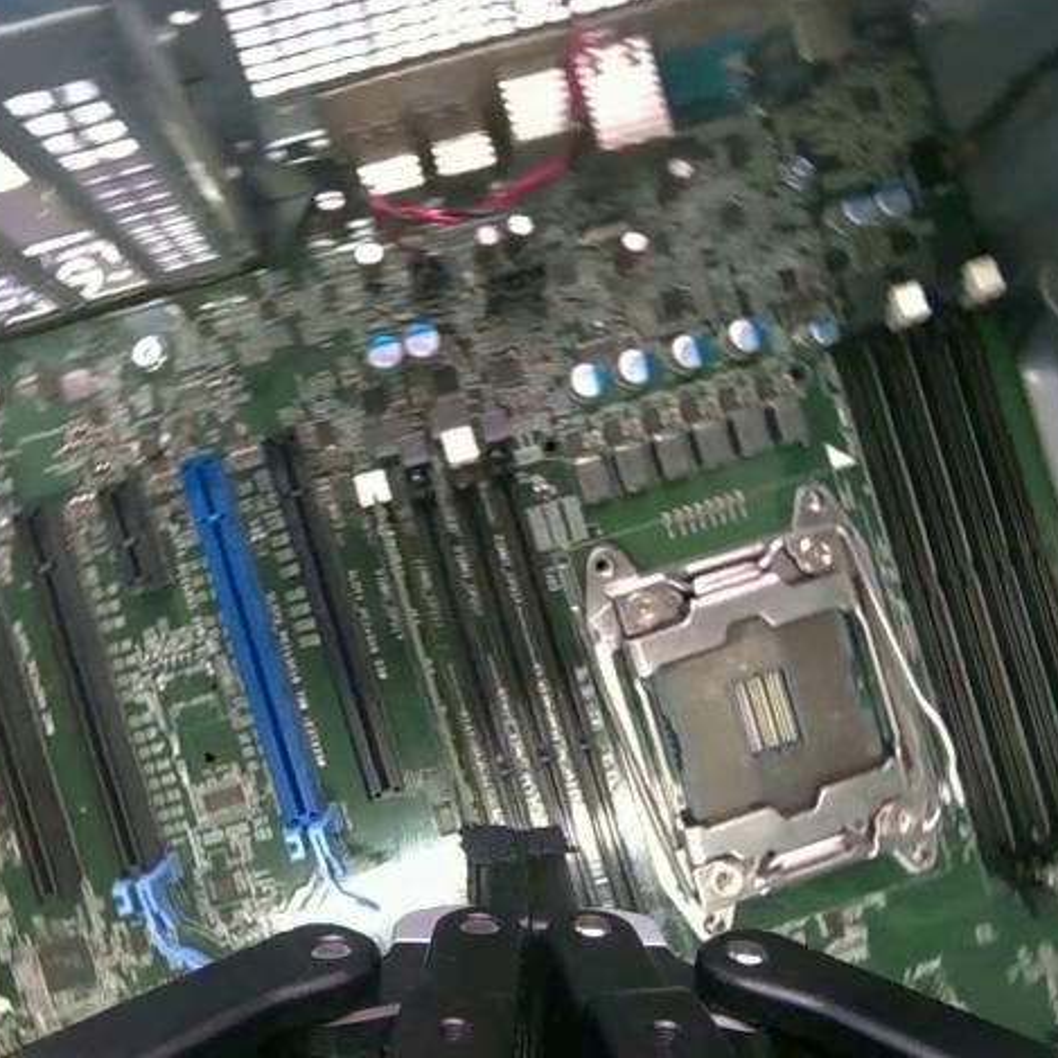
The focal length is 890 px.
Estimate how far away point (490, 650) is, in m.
0.219
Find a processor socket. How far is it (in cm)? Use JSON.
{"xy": [772, 720], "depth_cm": 22.2}
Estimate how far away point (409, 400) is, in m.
0.221
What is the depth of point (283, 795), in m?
0.208
